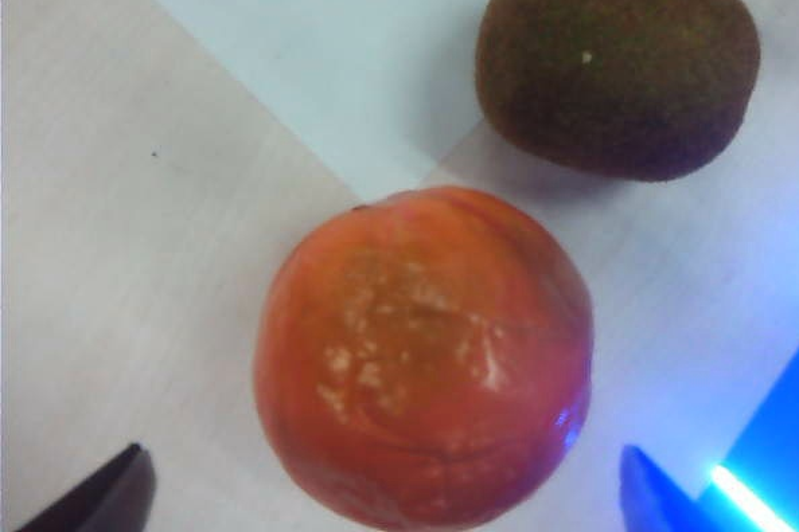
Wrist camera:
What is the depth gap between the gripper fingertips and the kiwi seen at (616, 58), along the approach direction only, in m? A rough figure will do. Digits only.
0.07
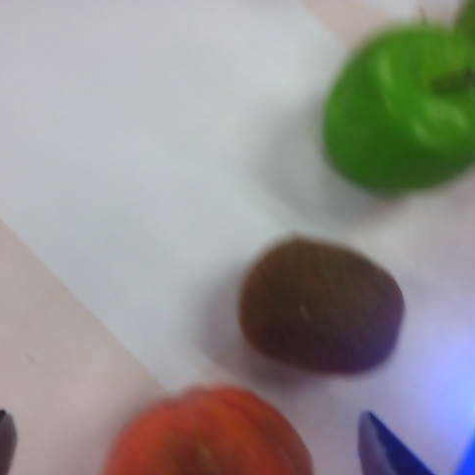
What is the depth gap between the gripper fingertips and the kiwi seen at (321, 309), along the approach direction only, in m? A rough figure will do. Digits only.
0.08
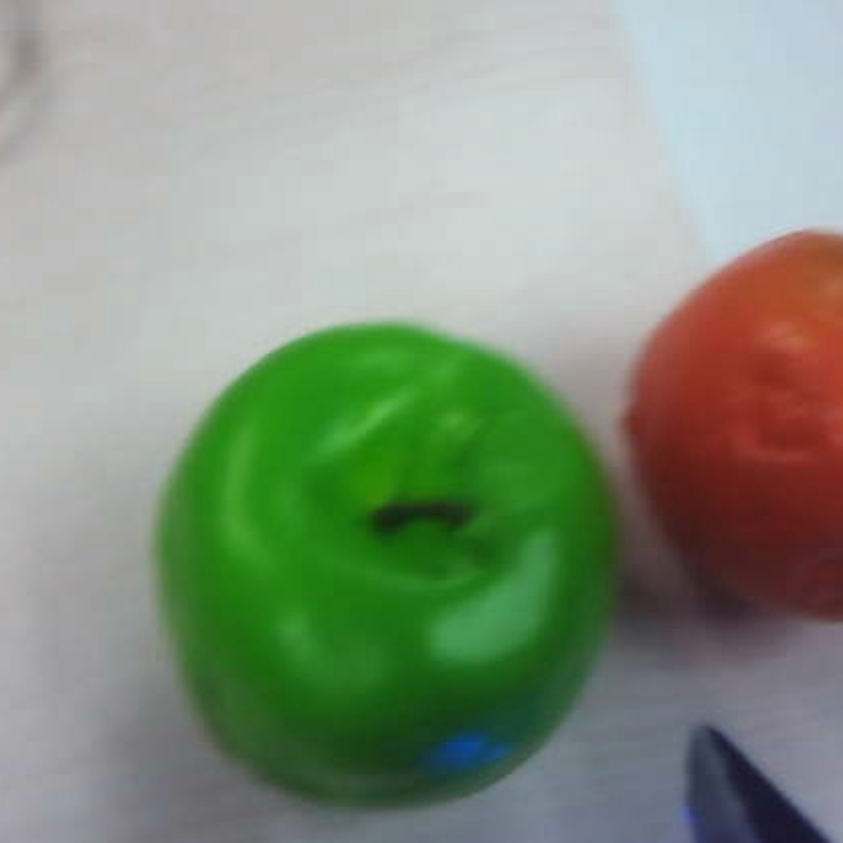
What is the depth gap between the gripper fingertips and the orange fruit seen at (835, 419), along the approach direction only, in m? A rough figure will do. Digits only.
0.07
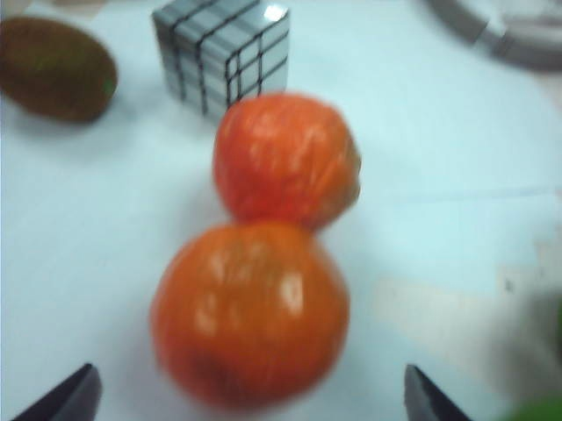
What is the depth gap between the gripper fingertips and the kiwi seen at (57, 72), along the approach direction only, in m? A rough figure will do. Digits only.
0.16
